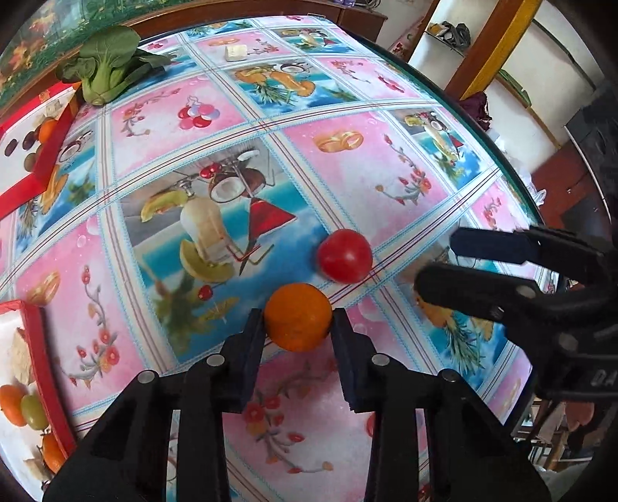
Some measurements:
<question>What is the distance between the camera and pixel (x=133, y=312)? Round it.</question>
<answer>12 cm</answer>
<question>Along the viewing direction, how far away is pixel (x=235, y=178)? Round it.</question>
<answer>16 cm</answer>
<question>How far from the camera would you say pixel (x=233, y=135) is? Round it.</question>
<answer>18 cm</answer>
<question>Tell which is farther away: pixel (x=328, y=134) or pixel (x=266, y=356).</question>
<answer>pixel (x=328, y=134)</answer>
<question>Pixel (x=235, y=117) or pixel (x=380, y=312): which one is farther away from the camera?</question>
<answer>pixel (x=235, y=117)</answer>
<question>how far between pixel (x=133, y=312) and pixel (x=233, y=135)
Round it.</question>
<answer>16 cm</answer>
